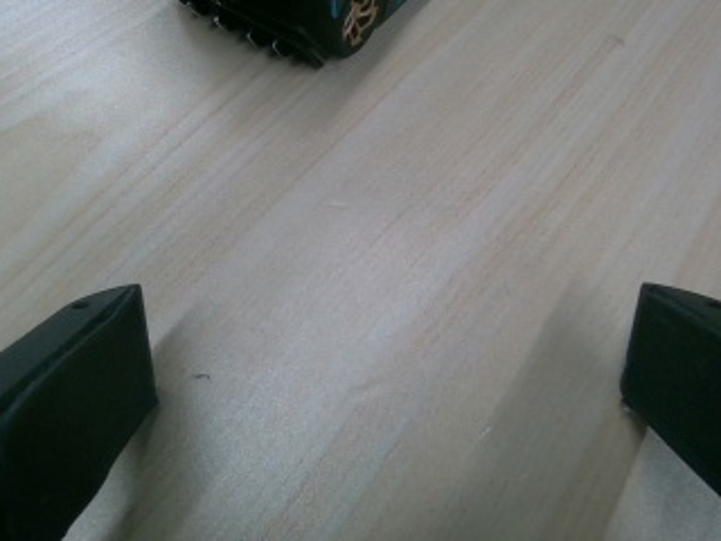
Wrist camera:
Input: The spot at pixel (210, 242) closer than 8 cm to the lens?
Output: no
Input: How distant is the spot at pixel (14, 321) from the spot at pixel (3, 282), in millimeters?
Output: Roughly 10 mm in a straight line.
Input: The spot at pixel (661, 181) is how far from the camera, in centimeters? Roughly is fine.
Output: Estimated at 13 cm.
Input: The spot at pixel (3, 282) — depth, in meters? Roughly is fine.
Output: It's 0.10 m away.
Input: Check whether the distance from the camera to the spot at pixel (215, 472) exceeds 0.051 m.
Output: yes
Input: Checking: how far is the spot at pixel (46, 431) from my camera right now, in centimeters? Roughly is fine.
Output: It's 6 cm away.
